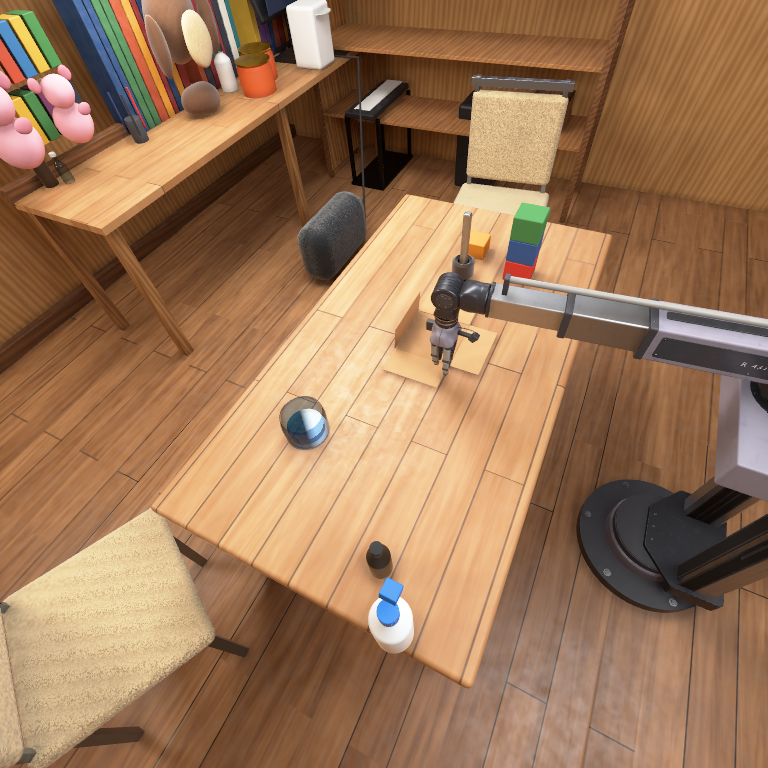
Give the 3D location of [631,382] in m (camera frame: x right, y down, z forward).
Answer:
(1.195, -0.007, 2.105)

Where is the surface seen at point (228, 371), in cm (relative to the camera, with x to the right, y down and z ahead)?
(-82.9, -6.7, 232.3)

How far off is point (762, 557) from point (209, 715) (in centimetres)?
170.1

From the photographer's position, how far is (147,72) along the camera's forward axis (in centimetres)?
217.1

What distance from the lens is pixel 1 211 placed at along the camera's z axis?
7.365 feet

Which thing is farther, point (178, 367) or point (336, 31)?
point (336, 31)

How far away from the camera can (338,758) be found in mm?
1344

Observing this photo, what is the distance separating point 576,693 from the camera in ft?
4.59

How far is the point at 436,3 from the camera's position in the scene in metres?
2.79

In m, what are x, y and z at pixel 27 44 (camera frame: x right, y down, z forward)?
(-1.432, -1.364, 1.752)

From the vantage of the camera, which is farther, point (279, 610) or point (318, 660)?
point (279, 610)

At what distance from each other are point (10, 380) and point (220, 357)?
116.1cm

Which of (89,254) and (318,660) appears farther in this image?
(89,254)

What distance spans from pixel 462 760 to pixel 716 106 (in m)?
3.48

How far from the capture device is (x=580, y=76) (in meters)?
2.73

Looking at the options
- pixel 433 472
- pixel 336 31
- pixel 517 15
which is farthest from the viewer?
pixel 336 31

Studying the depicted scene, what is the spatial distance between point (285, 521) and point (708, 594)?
135.6 cm

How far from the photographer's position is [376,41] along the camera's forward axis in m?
2.73

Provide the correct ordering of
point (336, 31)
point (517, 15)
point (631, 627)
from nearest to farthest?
point (631, 627)
point (517, 15)
point (336, 31)

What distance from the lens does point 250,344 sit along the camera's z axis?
243.2cm

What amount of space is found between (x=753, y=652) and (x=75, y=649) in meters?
2.07

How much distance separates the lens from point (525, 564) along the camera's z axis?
164.3 cm

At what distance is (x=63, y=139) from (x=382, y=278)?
2165mm
